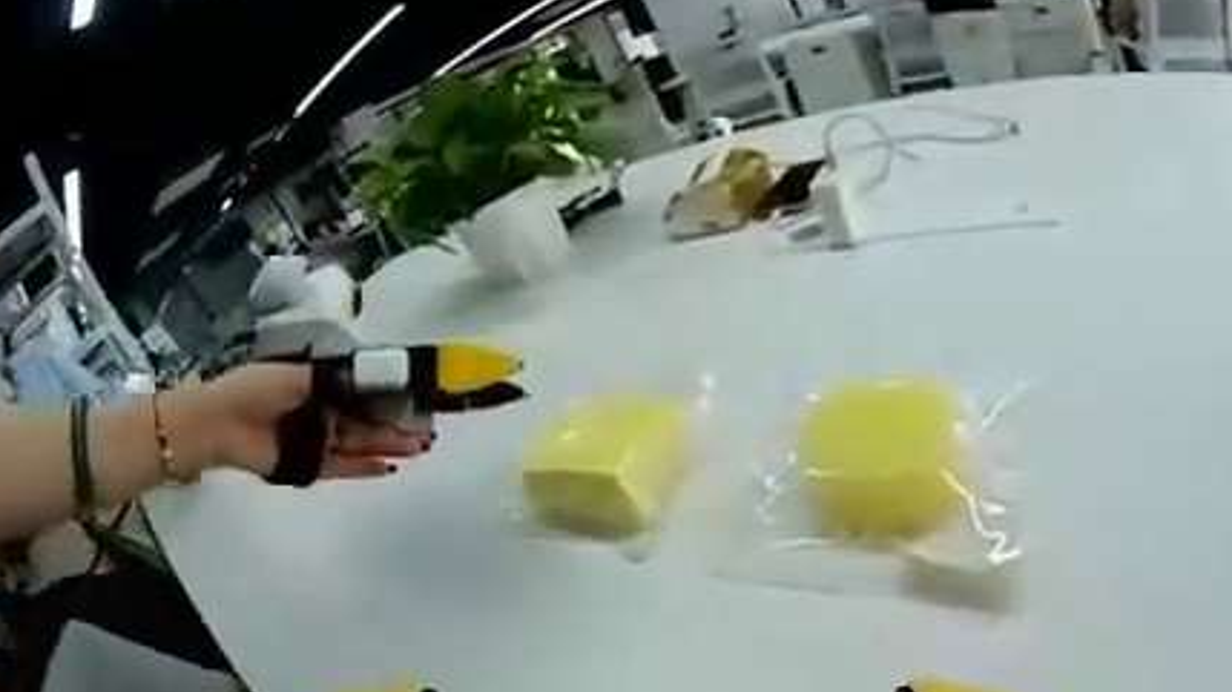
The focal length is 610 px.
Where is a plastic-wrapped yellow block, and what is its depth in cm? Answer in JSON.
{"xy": [598, 475], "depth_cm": 33.6}
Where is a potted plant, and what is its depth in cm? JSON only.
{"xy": [483, 136], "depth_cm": 71.7}
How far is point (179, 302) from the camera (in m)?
4.246
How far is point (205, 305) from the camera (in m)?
4.429
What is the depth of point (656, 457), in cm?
35.4
